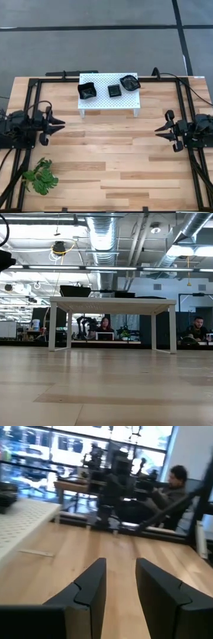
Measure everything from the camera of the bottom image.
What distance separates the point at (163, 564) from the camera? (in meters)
Roughly 0.569 meters.
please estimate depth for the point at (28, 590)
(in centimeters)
Roughly 35.6 centimeters.
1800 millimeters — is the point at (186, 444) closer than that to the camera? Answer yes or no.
No.
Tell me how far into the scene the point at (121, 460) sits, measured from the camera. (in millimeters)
Roughly 608 millimeters.
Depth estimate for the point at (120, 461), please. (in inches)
Roughly 23.9 inches.
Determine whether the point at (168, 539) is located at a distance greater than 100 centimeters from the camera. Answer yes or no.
No.
